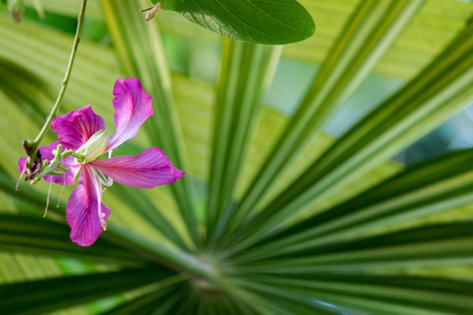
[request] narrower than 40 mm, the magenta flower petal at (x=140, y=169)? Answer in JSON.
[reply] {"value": true}
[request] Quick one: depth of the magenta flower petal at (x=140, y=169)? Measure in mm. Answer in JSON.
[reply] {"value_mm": 593}
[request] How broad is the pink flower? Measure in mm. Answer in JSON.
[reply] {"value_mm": 111}
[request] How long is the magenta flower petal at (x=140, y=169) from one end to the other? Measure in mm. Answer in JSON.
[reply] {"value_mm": 59}
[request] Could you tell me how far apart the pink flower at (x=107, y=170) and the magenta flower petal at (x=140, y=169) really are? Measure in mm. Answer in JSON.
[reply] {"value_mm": 24}
